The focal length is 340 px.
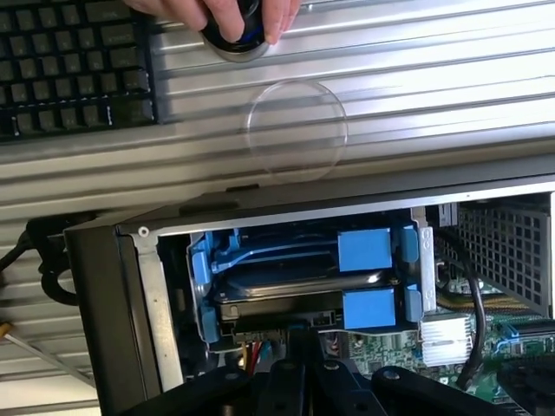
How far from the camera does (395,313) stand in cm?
17.7

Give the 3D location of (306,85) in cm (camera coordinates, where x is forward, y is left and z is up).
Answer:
(31.8, -2.8, 11.8)

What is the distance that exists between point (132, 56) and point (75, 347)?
0.298m

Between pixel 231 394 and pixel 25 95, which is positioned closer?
pixel 231 394

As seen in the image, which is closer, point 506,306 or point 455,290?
point 506,306

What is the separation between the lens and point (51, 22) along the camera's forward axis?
28.0cm

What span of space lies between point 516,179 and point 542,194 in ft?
0.063

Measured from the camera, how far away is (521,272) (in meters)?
0.181

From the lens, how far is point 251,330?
0.175 m

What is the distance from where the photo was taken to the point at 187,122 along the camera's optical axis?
32.4 centimetres

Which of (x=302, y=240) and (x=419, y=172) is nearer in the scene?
(x=302, y=240)

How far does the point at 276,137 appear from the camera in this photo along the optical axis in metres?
0.325

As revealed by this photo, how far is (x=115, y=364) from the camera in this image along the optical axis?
0.547 ft

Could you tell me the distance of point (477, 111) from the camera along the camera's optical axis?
1.042 ft

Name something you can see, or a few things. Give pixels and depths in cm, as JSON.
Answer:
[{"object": "worktop", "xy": [434, 70], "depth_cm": 31.4}, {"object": "round knob", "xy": [252, 31], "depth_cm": 27.8}, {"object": "disk", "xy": [295, 290], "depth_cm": 18.2}, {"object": "keyboard", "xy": [74, 65], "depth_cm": 28.4}]

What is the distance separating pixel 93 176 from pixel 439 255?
335 millimetres

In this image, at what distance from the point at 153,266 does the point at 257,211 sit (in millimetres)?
56

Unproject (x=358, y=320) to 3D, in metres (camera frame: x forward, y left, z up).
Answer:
(0.177, -0.043, -0.056)
